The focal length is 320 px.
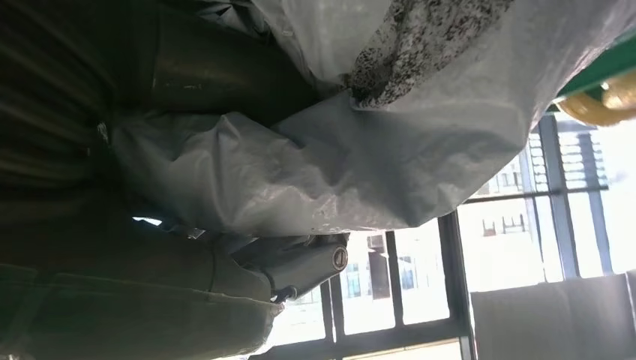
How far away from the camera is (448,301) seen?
280.7 cm

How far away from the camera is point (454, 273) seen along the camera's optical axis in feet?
8.95

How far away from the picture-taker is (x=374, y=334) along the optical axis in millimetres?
2692

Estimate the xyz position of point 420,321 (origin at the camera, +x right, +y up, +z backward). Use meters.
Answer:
(0.893, -1.184, -2.773)

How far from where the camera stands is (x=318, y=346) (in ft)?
8.47

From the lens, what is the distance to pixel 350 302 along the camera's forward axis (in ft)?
8.71

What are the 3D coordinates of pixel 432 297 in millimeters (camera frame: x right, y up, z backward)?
(998, -978, -2779)

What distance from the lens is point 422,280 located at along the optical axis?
275.5cm

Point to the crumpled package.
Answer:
(360, 157)

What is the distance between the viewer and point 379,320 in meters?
2.71

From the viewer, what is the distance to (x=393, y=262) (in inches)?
106.31
